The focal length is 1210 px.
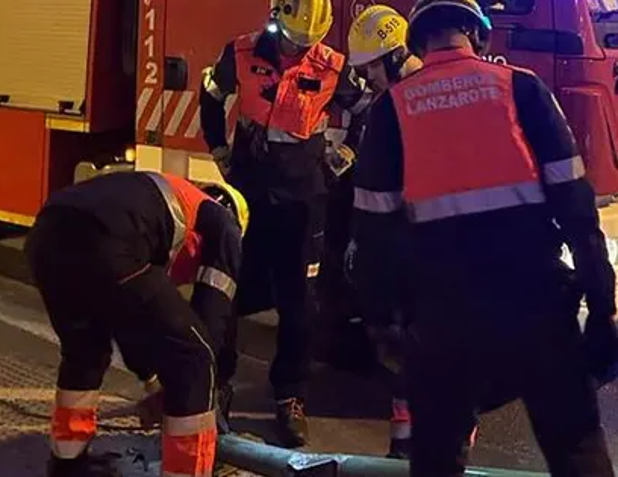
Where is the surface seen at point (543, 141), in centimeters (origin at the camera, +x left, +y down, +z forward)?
(-62, -26, 320)

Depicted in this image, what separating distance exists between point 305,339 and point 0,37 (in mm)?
3570

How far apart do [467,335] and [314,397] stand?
263cm

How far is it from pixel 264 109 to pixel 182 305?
1555 millimetres

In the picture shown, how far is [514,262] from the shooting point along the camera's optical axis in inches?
125

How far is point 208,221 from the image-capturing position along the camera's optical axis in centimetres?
398

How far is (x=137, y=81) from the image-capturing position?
267 inches

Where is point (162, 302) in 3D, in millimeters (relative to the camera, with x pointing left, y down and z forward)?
(453, 197, 3782)

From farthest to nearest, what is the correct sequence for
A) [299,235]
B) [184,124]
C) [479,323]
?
[184,124], [299,235], [479,323]

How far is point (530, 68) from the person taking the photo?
210 inches

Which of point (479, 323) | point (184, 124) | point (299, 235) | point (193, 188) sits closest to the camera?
point (479, 323)

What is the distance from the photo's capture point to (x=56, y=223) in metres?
3.77

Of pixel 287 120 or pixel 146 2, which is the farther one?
pixel 146 2

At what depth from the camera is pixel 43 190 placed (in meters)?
7.31

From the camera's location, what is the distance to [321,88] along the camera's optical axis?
17.0 ft

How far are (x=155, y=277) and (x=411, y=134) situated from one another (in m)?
1.00

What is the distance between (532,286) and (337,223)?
244cm

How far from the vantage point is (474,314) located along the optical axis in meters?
3.18

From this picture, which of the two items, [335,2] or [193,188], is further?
[335,2]

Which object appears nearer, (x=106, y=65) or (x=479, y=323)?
(x=479, y=323)

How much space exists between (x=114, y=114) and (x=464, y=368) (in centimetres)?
436

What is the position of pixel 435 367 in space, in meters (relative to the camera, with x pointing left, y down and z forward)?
(-0.34, 0.34, 3.26)

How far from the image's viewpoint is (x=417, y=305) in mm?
3312
